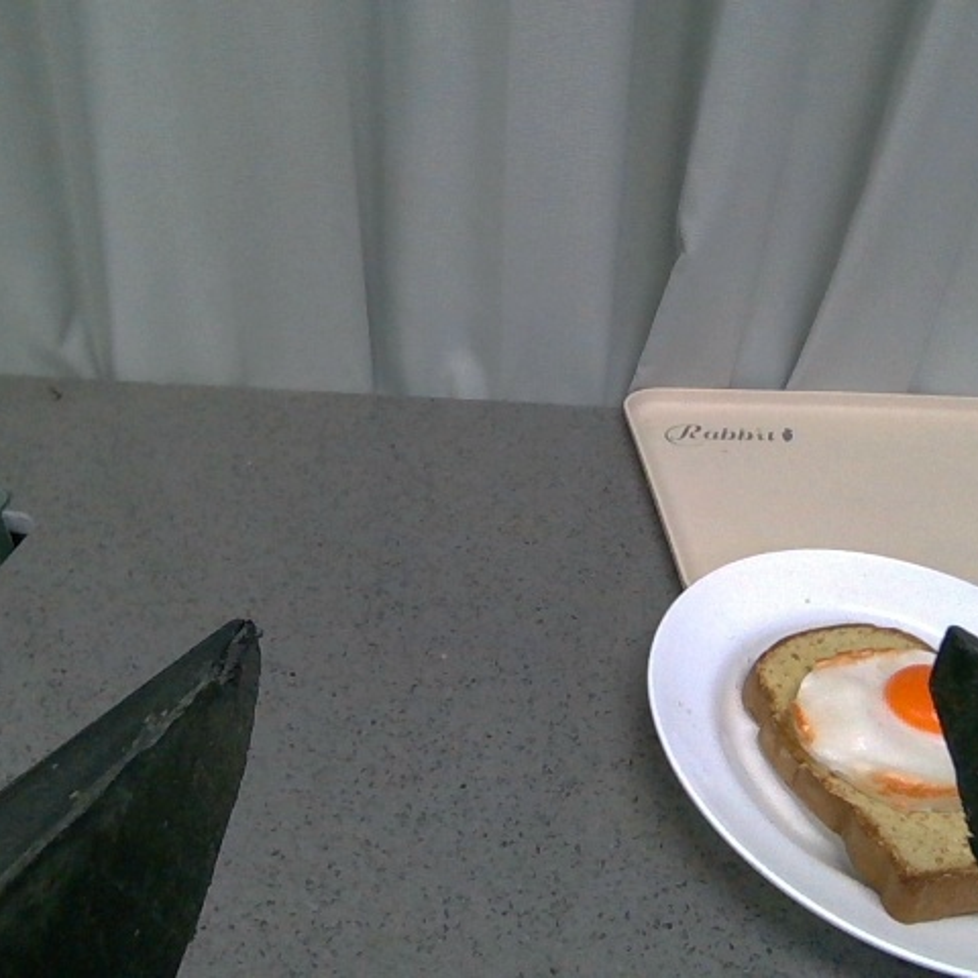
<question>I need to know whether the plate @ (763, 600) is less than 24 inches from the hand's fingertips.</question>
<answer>yes</answer>
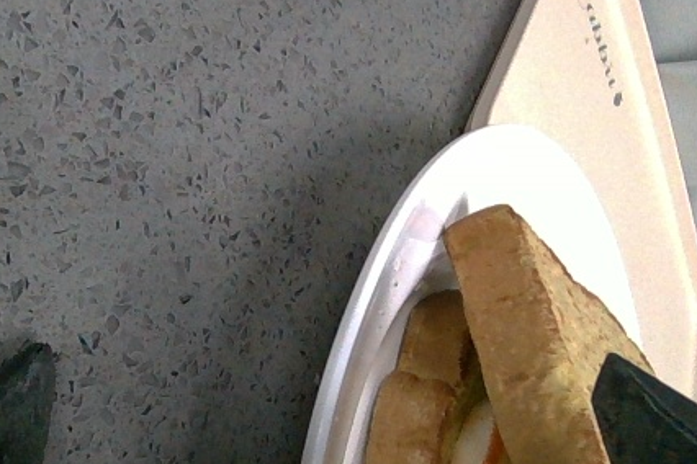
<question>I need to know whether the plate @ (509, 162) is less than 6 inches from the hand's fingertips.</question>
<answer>yes</answer>
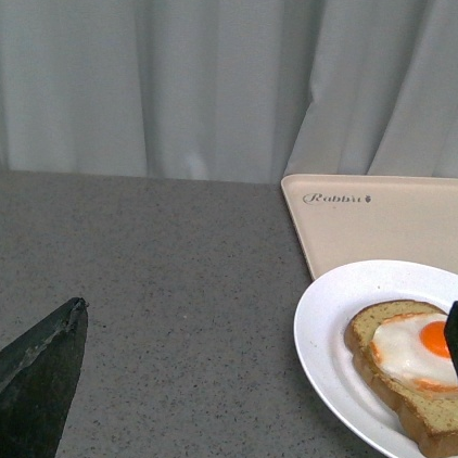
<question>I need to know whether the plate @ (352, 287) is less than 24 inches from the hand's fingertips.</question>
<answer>yes</answer>
